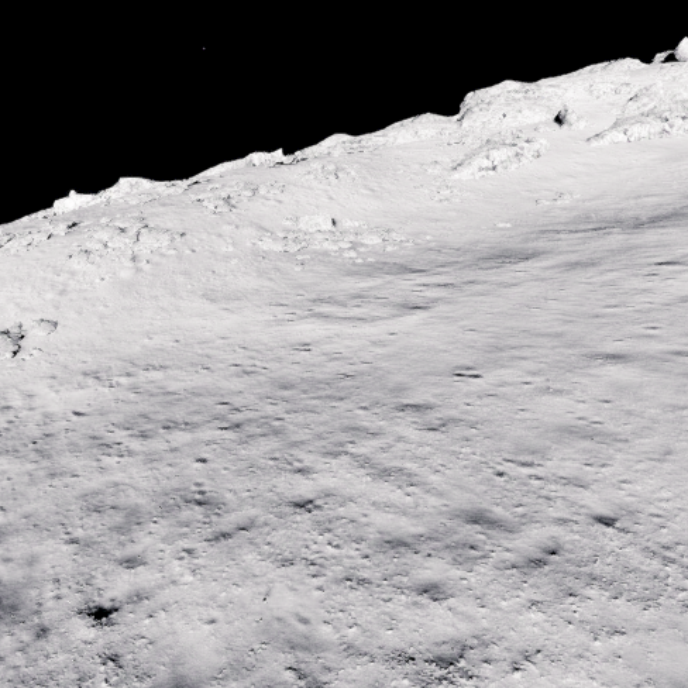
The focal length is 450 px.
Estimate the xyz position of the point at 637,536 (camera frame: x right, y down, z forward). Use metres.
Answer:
(5.14, 3.38, 8.59)

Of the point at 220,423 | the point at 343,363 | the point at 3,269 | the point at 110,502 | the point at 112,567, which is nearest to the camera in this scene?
the point at 112,567

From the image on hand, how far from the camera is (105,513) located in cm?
1032

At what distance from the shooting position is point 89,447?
1324 centimetres

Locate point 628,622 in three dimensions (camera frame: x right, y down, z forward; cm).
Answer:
(414, 408, 720)

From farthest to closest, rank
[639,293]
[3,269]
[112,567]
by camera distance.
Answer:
[3,269]
[639,293]
[112,567]

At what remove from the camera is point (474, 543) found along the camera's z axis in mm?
8646

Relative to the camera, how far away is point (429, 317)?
19.4 meters

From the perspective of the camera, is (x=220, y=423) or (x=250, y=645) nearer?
(x=250, y=645)

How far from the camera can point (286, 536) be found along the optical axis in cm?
914

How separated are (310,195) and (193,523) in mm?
34722

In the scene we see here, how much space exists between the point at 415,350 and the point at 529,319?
4774 mm

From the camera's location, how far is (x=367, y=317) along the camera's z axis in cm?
2028

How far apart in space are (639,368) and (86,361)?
68.7 feet

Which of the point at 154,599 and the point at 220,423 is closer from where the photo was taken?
the point at 154,599

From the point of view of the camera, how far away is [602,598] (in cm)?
755

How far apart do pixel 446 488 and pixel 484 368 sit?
5666mm

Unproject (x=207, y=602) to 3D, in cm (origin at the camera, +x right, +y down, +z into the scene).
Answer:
(-241, 452, 787)

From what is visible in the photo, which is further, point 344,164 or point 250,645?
point 344,164

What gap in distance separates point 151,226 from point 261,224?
8.27 m

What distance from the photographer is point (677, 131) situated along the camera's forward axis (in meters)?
47.0

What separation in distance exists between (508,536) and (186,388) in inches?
459

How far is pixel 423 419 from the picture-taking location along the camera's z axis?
12462 millimetres
